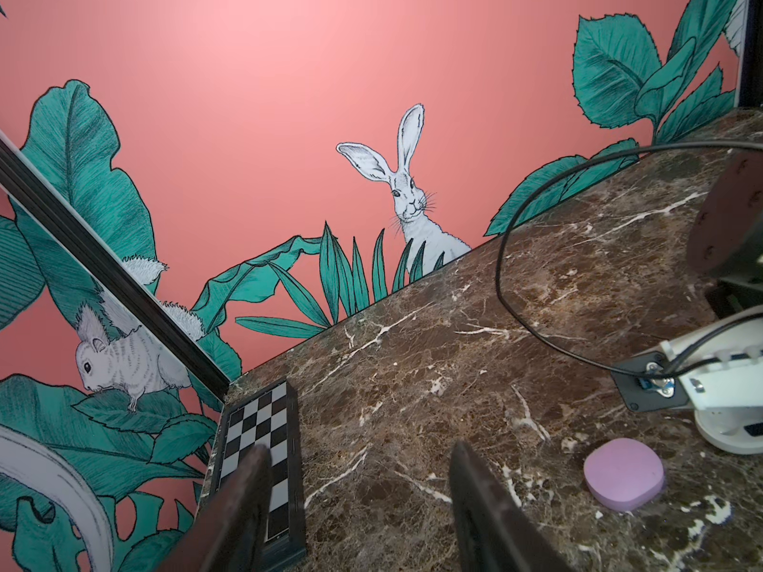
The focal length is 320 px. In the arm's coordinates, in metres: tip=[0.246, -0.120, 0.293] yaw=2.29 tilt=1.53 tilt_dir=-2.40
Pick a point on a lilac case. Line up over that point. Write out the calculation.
Lilac case: pixel (625, 475)
Where the gripper would land: below the picture
Error right in the picture ~ 0.128 m
Error up in the picture ~ 0.097 m
Picture right, in the arm's axes = (cos(yaw), sin(yaw)) = (cos(2.29), sin(2.29)) = (-0.659, 0.752)
Picture up, in the arm's axes = (-sin(yaw), cos(yaw)) = (-0.752, -0.659)
Move = error right * picture right + error up * picture up = 0.128 * (-0.659, 0.752) + 0.097 * (-0.752, -0.659) = (-0.157, 0.032) m
Goal = tip + move = (0.246, -0.120) + (-0.157, 0.032) = (0.089, -0.088) m
Length of the move = sqrt((-0.157)**2 + 0.032**2) = 0.160 m
Lined up to begin with (within 0.02 m)? 0.160 >= 0.02, so no
